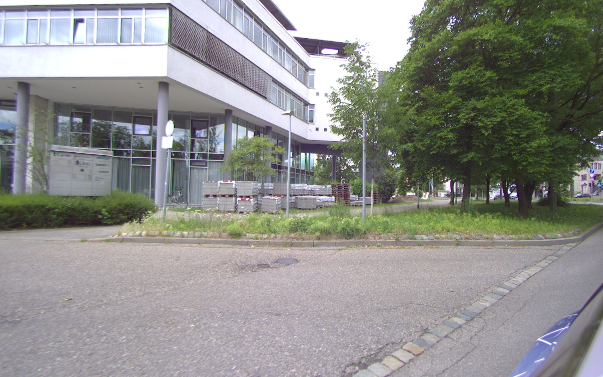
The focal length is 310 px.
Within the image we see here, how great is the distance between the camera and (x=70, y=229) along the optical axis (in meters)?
9.40

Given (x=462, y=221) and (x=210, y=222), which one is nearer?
(x=210, y=222)

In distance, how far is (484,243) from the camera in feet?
25.6

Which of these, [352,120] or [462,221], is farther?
[352,120]

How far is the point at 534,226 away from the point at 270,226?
773 cm

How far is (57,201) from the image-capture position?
969 cm

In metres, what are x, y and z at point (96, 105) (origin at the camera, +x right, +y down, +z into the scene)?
(-13.29, -5.10, 20.67)

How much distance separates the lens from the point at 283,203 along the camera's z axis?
18.1 meters

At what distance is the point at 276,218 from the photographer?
9875 millimetres

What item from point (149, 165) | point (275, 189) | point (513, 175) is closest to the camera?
point (513, 175)

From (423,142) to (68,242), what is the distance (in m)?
11.3

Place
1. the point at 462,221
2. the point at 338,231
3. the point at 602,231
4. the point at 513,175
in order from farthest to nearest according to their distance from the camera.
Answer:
the point at 513,175 > the point at 602,231 > the point at 462,221 > the point at 338,231

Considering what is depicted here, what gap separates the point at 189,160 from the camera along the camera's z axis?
71.1ft

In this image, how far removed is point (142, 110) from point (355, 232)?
1984 cm

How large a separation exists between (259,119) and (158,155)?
9764mm

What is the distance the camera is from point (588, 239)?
913cm

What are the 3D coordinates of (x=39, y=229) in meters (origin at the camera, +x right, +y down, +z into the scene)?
(-7.60, 1.26, 9.17)

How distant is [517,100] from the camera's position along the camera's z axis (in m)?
10.9

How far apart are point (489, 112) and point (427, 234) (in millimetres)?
5800

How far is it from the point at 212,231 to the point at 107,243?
2330mm

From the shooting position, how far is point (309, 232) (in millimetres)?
7509

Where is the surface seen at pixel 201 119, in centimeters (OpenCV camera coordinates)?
(-677, -445, 2190)

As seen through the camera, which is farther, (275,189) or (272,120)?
(272,120)
